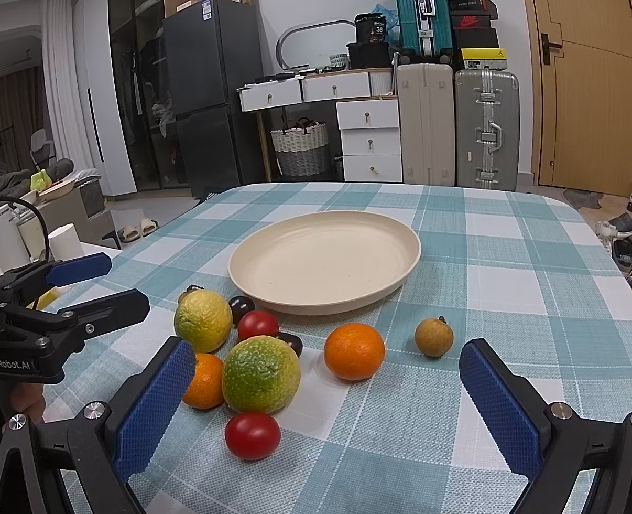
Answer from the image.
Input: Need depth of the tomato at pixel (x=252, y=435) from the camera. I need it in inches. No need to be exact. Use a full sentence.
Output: Along the camera's viewing axis, the tomato at pixel (x=252, y=435) is 7 inches out.
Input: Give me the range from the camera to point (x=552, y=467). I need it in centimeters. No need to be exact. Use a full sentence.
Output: The camera sees point (x=552, y=467) at a depth of 4 centimeters.
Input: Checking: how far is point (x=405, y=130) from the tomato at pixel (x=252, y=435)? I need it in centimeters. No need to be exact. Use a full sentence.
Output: Between point (x=405, y=130) and the tomato at pixel (x=252, y=435), the distance is 190 centimeters.
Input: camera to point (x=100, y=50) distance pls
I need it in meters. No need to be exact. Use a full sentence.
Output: The depth of point (x=100, y=50) is 2.29 meters.
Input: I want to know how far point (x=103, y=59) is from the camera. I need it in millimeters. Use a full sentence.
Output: The distance from the camera to point (x=103, y=59) is 2336 millimeters.
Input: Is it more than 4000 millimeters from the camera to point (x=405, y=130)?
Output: no
